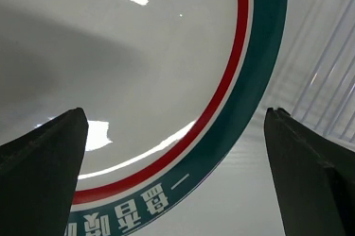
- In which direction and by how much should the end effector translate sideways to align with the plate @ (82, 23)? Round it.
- 4 centimetres to the left.
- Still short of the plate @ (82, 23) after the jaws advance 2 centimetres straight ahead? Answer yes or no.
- Yes.
